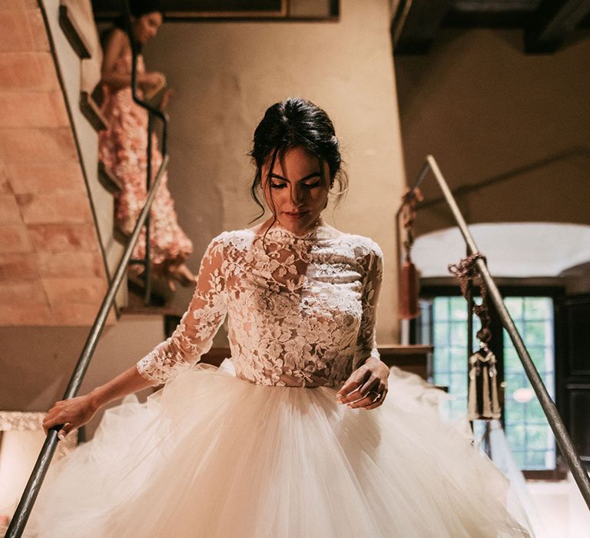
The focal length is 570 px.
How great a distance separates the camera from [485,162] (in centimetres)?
445

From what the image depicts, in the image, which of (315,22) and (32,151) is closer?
(32,151)

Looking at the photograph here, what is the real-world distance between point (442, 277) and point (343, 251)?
4.80 meters

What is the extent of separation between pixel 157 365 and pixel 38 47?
1488 millimetres

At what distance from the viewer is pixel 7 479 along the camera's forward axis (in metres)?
2.68

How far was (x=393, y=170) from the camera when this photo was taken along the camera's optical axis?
425 centimetres

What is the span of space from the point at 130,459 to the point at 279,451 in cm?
42

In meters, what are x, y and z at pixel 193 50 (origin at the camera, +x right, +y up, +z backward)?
(-0.77, 1.66, -4.32)

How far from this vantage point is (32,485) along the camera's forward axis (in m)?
1.31

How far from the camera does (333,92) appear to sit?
4.31 metres

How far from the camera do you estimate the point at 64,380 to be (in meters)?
2.78

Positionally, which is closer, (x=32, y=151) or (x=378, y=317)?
(x=32, y=151)

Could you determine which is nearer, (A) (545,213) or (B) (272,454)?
(B) (272,454)

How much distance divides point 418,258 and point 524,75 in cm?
174

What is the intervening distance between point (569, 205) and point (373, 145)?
1.64 meters

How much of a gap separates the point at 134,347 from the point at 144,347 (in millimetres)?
53

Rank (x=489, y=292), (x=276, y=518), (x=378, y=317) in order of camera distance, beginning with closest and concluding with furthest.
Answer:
(x=276, y=518), (x=489, y=292), (x=378, y=317)

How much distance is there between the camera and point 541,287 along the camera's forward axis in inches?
247

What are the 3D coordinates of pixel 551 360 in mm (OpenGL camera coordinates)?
(2840, -1017, -6312)

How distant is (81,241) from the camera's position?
105 inches

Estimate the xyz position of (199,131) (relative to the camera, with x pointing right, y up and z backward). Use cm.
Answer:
(-71, 102, -421)

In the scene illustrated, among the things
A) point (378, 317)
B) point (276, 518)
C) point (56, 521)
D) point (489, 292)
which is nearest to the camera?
point (276, 518)

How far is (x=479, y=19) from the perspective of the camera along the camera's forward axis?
14.7ft
